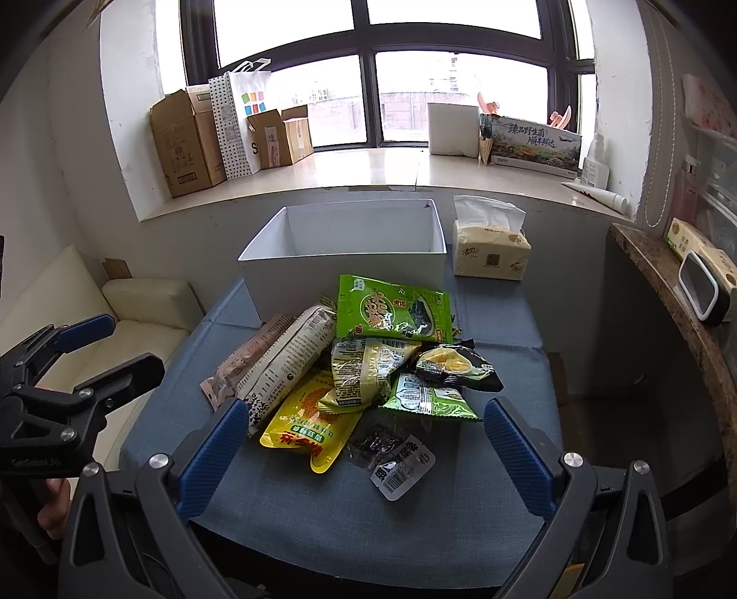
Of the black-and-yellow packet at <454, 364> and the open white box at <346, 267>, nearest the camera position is the black-and-yellow packet.
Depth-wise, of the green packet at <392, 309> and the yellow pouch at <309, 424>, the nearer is the yellow pouch.
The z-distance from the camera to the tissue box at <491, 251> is 43.9 cm.
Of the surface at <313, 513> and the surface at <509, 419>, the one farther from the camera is the surface at <313, 513>.
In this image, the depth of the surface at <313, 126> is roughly 94.5 cm.
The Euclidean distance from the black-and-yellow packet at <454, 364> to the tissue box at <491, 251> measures 26.3 cm.
